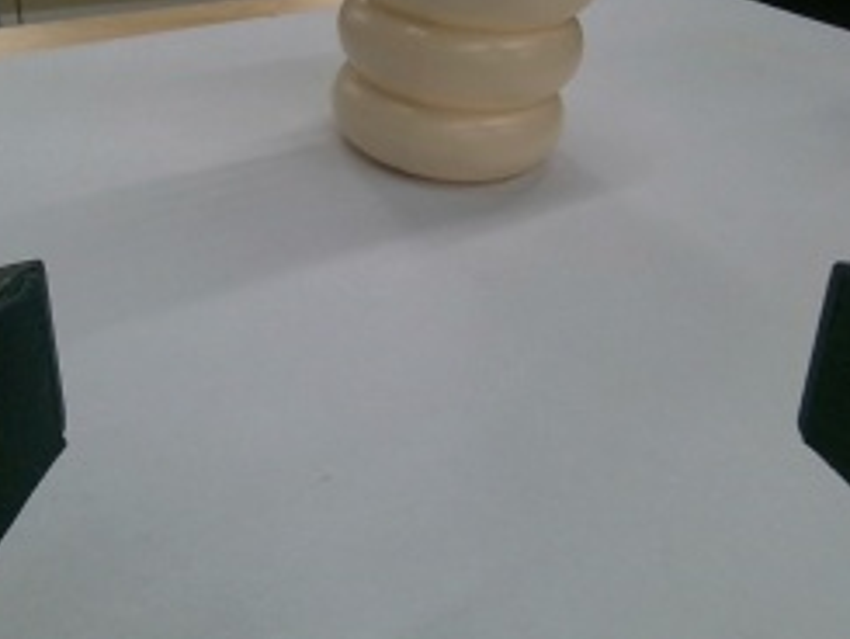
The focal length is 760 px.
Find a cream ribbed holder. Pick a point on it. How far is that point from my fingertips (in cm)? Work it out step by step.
Where the fingertips would meet: at (417, 287), depth: about 11.2 cm
Cream ribbed holder: at (466, 36), depth: about 28.2 cm
Forward = object depth - fingertip depth = 28.2 - 11.2 = 17.0 cm
Right of the fingertips: about 3.4 cm
Down from the fingertips: about -9.1 cm
Straight-line distance = sqrt(forward^2 + right^2 + down^2) = sqrt(17.0^2 + 3.4^2 + (-9.1)^2) = 19.6 cm
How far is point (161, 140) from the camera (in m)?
0.334
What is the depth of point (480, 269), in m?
0.273
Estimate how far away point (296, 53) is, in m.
0.432
